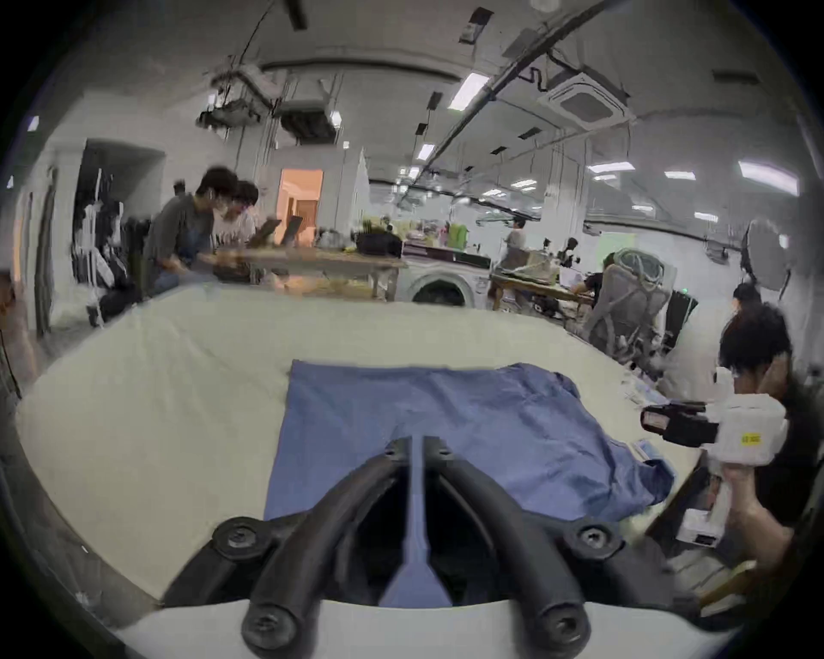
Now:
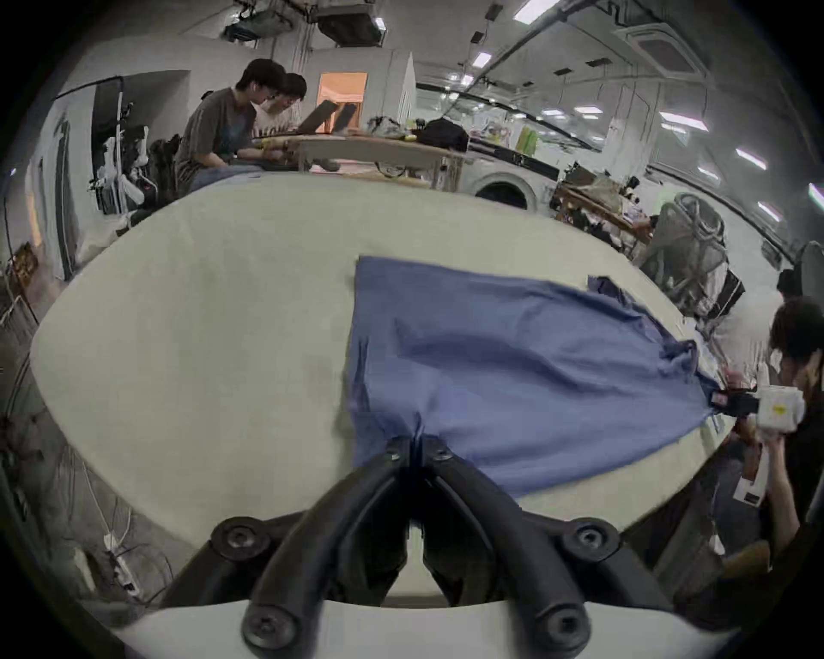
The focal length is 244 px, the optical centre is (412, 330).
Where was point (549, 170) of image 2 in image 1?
[481, 261]
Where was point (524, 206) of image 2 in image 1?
[460, 300]
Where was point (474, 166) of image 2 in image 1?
[410, 269]
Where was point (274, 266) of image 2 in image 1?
[211, 412]
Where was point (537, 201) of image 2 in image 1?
[473, 293]
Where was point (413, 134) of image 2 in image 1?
[355, 243]
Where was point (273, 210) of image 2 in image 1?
[215, 342]
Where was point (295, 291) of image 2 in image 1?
[225, 440]
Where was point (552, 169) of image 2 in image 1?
[484, 259]
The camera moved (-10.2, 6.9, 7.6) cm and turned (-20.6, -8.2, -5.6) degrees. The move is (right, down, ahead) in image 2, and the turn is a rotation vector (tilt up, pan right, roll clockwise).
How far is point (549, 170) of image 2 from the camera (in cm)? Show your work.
Same point in image 1: (481, 261)
Lens distortion: too large to triangulate
Estimated depth ≈ 107.5 cm
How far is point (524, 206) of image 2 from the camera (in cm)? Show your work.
Same point in image 1: (460, 300)
Lens distortion: too large to triangulate
Estimated depth ≈ 127.1 cm
